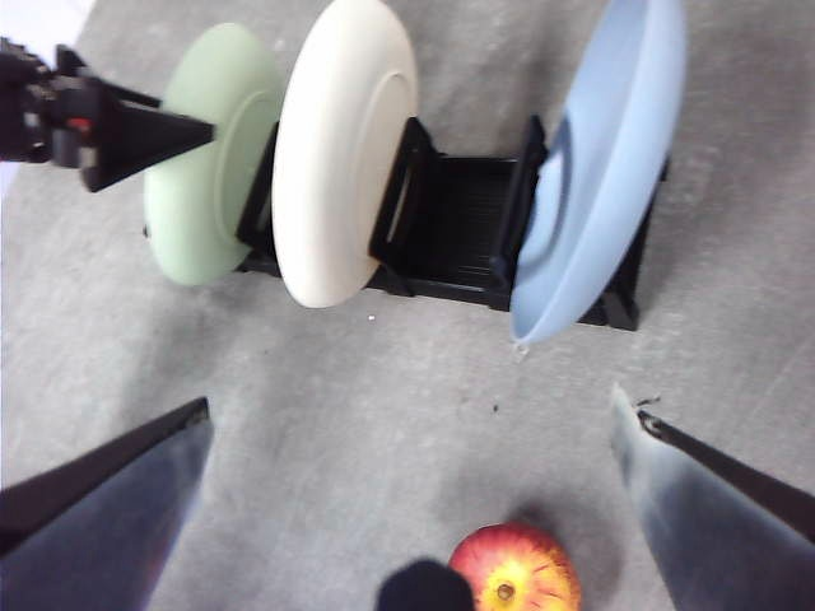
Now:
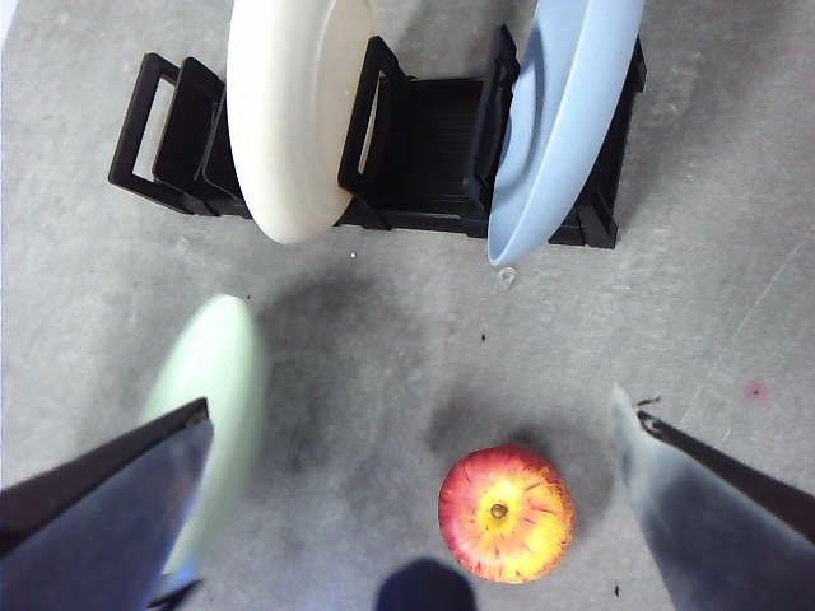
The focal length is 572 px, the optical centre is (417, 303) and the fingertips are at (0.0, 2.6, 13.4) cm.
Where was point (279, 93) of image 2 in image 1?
[323, 169]
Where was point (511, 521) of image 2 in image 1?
[517, 603]
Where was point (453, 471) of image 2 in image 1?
[461, 547]
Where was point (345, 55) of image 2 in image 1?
[385, 134]
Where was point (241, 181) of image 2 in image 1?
[277, 243]
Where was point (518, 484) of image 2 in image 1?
[526, 565]
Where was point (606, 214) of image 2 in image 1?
[628, 296]
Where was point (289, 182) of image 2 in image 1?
[323, 250]
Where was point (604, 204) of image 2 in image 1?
[625, 286]
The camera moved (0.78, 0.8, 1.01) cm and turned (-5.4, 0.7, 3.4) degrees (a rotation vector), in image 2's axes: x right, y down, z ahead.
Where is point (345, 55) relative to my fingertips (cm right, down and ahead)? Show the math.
Same point in image 1: (385, 134)
Lens distortion: small
Without the rotation = (385, 134) rotated by (5.4, -0.7, -3.4) degrees = (365, 76)
Disparity in y = 76 − 55 = 21 px
Pixels from centre = 76 − 303 = -227 px
Depth = (focal length × move down − pixels from centre × move ahead) / disparity = (572 × 0.8 − (-227) × 1.01) / 21 = (457.6 − (-229.27)) / 21 = 686.87 / 21 = 32.7 cm
Right of the camera = (x − centre x) × depth / focal length = (345 − 417) × 32.7 / 572 = -4.1 cm
Down from the camera = (y − centre y) × depth / focal length = (55 − 303) × 32.7 / 572 = -14.2 cm
Offset = (right, down, depth) − fingertips = (-4.1, -14.2, 32.7) − (0.0, 2.6, 13.4) = (-4.1, -16.8, 19.3) cm
Would closing now pinch that exact spot? no
